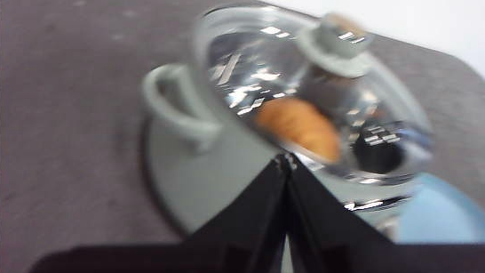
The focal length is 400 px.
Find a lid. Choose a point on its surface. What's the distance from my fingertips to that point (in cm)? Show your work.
Where the fingertips would meet: at (285, 166), depth: about 13.3 cm
Lid: at (308, 104), depth: about 38.2 cm
Ahead = object depth - fingertip depth = 38.2 - 13.3 = 24.9 cm
Right of the fingertips: about 2.2 cm
Down from the fingertips: about -0.8 cm
Distance = sqrt(ahead^2 + right^2 + down^2) = sqrt(24.9^2 + 2.2^2 + (-0.8)^2) = 25.0 cm
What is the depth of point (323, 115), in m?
0.389
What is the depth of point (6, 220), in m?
0.286
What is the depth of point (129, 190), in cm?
34.9
